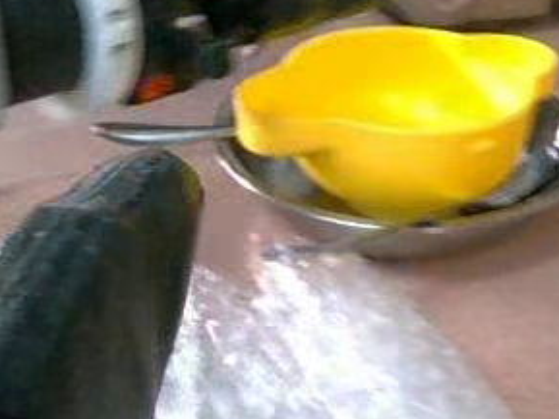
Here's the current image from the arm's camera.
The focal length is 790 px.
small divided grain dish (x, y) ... not in view
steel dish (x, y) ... (536, 172)
